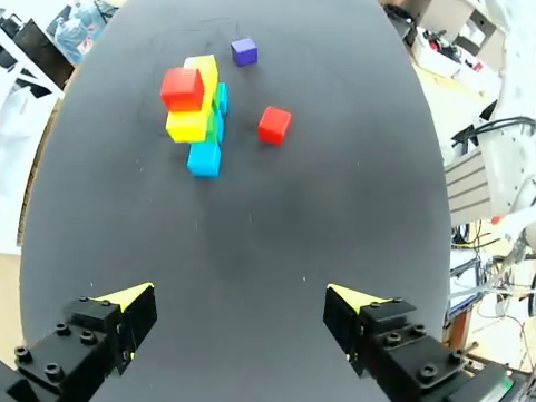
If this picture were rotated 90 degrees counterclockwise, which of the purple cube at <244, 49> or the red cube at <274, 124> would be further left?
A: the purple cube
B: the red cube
A
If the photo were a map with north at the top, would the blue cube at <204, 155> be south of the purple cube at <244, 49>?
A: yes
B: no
A
